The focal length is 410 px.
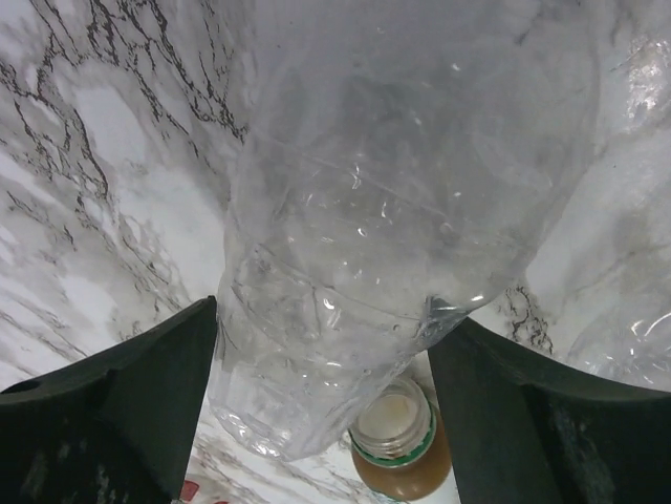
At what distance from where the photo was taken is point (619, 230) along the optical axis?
127 millimetres

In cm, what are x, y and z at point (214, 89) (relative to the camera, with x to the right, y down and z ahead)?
(-3.7, -5.0, 12.3)

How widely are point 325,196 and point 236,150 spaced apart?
0.034m

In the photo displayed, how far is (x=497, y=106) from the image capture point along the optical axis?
110mm

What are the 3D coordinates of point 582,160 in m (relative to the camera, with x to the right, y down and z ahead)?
(0.069, -0.027, 0.115)

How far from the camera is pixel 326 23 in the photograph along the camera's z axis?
0.342 ft

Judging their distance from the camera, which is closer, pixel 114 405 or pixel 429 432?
pixel 114 405

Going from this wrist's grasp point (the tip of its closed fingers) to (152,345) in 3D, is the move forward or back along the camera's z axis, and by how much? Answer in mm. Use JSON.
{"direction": "back", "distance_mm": 50}

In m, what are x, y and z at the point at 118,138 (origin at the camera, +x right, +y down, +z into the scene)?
(-0.077, -0.041, 0.143)

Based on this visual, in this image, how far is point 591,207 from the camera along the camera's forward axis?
0.124 metres

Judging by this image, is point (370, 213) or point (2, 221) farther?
point (2, 221)

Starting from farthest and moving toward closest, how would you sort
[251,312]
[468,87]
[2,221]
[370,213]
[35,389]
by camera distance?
[2,221], [251,312], [370,213], [468,87], [35,389]

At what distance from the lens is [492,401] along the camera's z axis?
85mm

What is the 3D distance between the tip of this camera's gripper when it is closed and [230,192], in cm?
5.4

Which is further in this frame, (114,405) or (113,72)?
(113,72)

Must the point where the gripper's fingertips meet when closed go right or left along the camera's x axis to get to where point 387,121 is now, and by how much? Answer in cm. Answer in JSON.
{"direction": "right", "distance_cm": 2.0}

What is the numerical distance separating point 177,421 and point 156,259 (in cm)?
10.0

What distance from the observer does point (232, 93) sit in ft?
0.404

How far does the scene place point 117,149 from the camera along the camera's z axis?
14.7 centimetres

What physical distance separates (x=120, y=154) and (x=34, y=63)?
0.036 metres

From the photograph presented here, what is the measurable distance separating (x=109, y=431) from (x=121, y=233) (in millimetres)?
124

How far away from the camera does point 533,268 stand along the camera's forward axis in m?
0.145

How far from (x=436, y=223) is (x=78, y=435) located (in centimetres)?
11.0

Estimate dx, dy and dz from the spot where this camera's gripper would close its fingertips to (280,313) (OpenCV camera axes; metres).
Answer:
(-0.015, 0.002, 0.002)

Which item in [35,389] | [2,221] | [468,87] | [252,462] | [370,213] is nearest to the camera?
[35,389]

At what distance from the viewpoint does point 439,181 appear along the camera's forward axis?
0.413 ft
